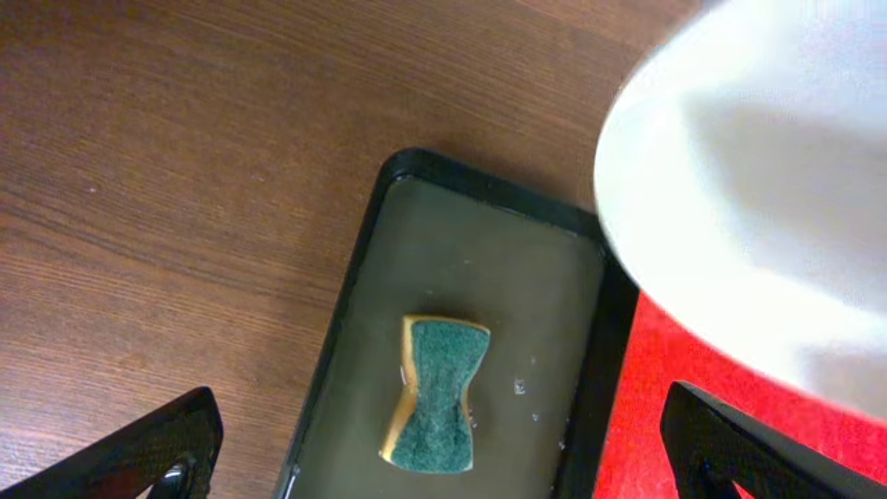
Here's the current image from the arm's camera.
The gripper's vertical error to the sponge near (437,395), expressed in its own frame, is 13 cm down.
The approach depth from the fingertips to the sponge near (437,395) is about 14 cm.
